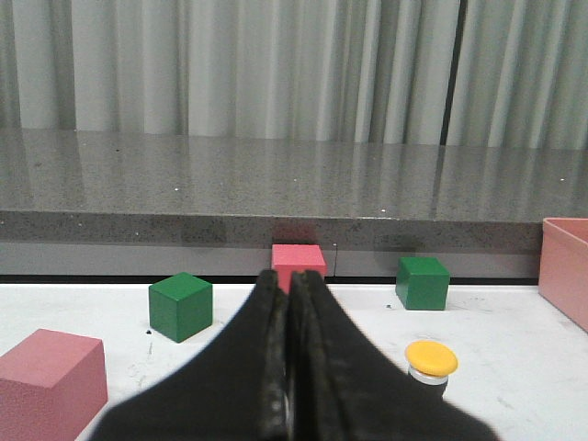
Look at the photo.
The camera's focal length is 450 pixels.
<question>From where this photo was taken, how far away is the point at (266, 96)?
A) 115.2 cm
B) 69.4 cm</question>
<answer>A</answer>
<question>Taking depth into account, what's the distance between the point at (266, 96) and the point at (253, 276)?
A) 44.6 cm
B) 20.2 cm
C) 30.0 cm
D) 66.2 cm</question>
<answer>D</answer>
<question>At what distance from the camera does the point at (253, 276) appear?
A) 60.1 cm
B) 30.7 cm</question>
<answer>A</answer>
